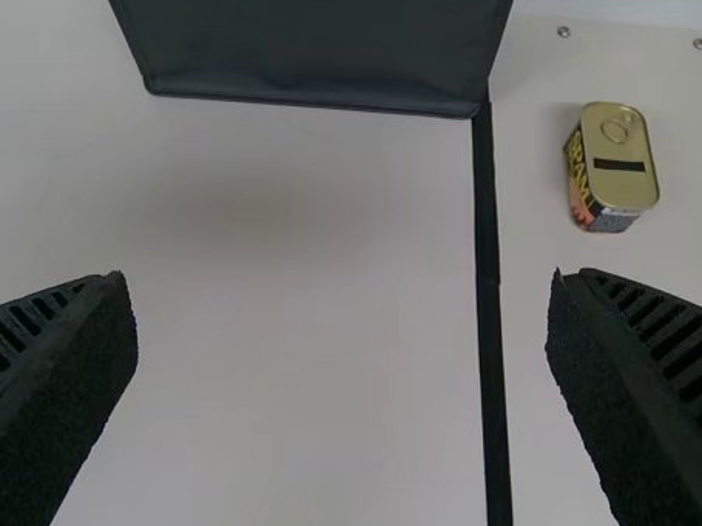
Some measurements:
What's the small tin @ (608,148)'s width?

roughly 0.064 metres

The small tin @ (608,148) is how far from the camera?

Depth: 0.481 metres.

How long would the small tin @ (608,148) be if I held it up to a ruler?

About 0.107 metres.

